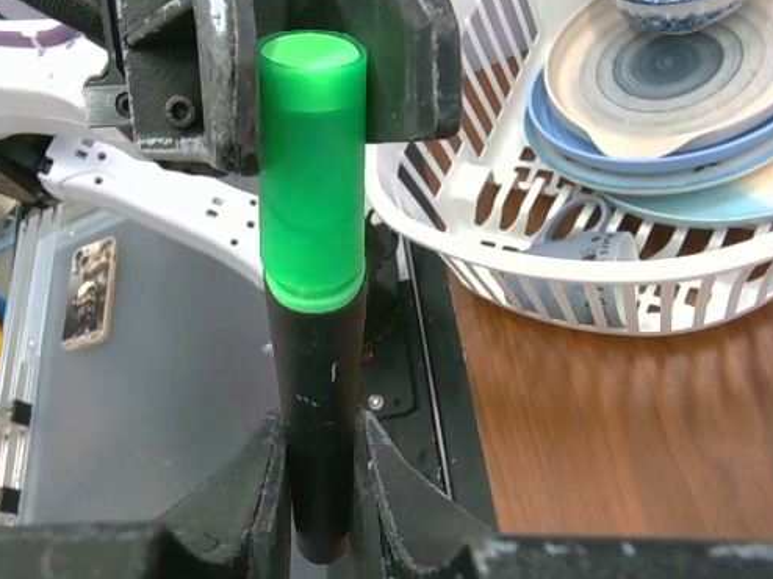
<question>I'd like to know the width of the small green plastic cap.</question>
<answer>roughly 0.6 inches</answer>
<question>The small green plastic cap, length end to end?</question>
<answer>roughly 1.6 inches</answer>
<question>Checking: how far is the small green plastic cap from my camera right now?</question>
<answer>roughly 3.0 inches</answer>
